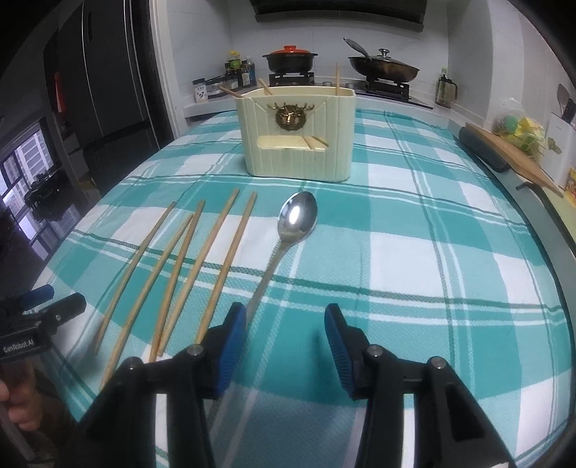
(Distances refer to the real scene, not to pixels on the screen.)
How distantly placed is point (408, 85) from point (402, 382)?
3.453 feet

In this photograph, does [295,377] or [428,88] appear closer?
[295,377]

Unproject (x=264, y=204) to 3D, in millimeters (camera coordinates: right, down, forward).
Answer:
(-24, -55, 270)

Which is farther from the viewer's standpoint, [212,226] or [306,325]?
[212,226]

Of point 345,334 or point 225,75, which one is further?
point 225,75

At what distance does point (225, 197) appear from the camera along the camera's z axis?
0.289 metres

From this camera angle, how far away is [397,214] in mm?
244

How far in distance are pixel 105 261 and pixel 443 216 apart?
1.493 feet

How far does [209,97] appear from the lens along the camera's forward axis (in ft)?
2.515

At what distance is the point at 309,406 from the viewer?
11.8cm

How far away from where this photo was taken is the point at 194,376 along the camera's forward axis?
0.203ft

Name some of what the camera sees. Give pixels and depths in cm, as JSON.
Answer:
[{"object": "metal spoon", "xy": [288, 237], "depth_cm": 22.1}, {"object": "gold stag-head emblem", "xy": [293, 115], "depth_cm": 23.6}]

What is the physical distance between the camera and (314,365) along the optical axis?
139 millimetres

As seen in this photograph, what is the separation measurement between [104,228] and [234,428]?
35.0cm

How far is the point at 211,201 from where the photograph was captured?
287 mm

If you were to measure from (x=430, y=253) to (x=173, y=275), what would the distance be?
0.265 meters

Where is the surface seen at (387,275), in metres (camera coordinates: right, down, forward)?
(0.095, 0.025, 0.186)

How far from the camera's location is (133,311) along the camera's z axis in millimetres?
170
